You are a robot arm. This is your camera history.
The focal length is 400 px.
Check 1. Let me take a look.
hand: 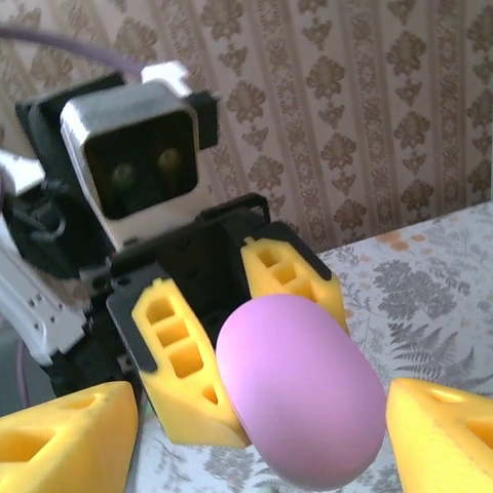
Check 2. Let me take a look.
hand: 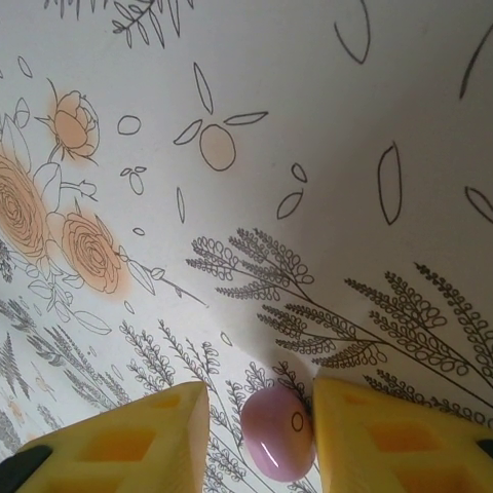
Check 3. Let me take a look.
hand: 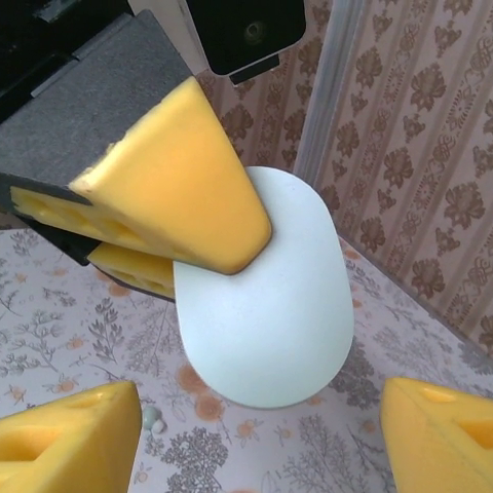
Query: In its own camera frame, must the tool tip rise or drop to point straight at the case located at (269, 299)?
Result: up
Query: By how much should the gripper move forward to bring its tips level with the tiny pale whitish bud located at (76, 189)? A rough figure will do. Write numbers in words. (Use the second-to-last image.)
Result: four centimetres
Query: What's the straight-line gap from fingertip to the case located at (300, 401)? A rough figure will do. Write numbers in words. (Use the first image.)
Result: two centimetres
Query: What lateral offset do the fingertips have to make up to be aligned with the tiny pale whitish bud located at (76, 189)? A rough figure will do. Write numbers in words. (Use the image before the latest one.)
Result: left five centimetres
